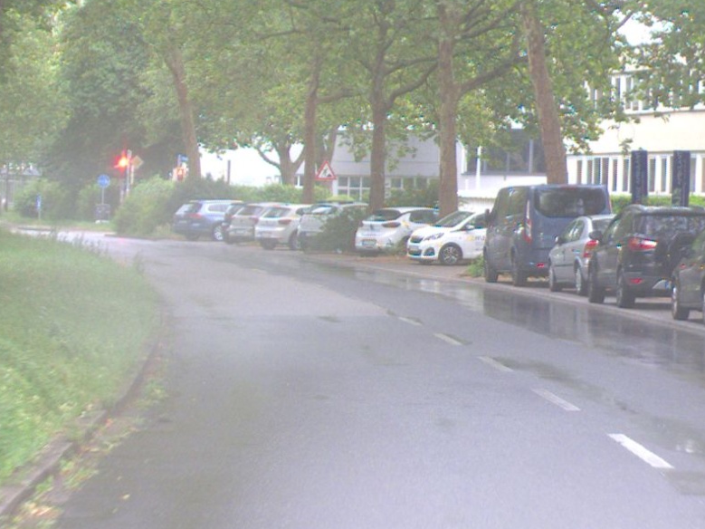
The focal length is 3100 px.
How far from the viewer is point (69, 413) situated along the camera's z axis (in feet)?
63.7

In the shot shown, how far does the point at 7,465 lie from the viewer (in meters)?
14.8

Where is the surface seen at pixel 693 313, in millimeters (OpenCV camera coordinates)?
(4891, 700, 44261)

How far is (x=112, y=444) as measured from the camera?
19.0 meters

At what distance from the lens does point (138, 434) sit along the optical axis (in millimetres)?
20145

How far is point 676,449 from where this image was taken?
765 inches

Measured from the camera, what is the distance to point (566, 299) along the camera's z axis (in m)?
59.9

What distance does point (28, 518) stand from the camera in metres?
14.3

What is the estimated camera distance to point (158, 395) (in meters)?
24.6

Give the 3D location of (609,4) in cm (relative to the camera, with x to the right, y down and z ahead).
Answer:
(592, -596, 7128)

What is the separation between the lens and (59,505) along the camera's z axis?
15.3m
